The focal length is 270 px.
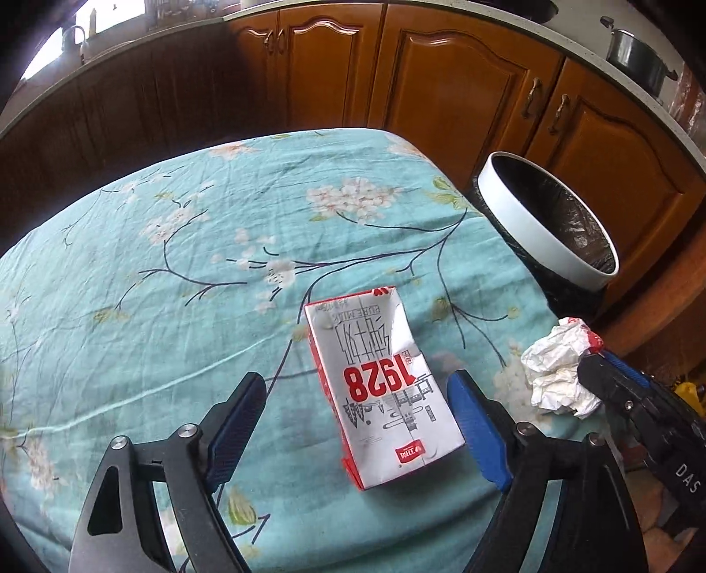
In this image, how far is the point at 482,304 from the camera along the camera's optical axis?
178 mm

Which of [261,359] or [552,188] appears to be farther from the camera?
[552,188]

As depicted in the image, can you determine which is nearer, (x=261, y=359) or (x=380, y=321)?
(x=380, y=321)

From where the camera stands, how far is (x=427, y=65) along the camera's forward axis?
49.0cm

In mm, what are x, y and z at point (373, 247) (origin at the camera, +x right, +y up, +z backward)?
(12, 36, -199)

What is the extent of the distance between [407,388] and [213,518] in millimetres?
88

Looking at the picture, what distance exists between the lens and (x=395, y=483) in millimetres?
111

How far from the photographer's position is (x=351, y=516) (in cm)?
9.9

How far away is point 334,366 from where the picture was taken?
10.9 cm

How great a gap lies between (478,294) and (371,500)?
0.146 meters

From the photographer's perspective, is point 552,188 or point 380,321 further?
point 552,188

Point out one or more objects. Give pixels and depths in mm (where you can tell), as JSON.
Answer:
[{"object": "metal pot", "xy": [636, 53]}, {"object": "teal flowered tablecloth", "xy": [177, 273], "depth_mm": 172}]

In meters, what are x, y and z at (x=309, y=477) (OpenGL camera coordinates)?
(-0.022, -0.083, -0.111)

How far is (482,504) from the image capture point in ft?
0.338

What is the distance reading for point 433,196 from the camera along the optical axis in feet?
0.801

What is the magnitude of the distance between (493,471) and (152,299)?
0.695ft

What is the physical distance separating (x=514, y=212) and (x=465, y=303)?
0.331 ft

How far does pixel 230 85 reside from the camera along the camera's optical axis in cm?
93.5
